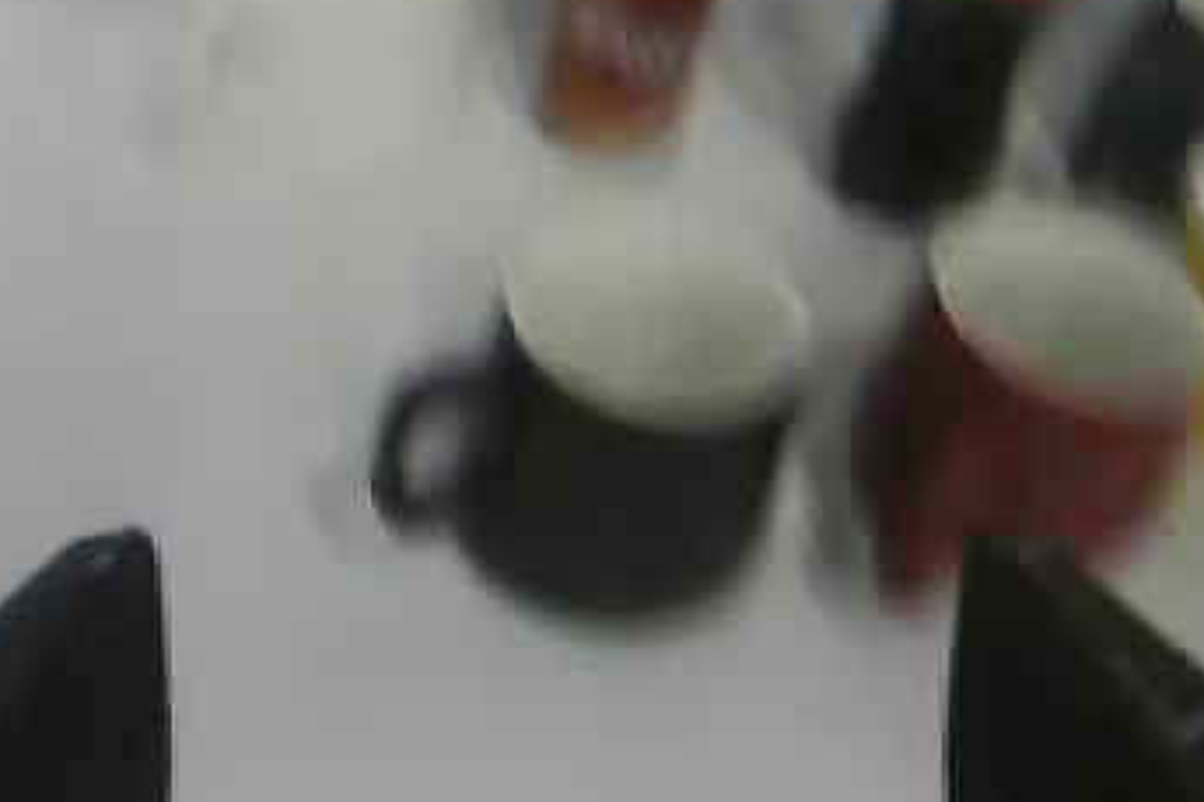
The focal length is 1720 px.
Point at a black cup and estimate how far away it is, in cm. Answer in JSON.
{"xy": [621, 415], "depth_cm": 40.4}
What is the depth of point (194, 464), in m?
0.484
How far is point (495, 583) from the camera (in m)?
0.463
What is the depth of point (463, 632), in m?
0.450
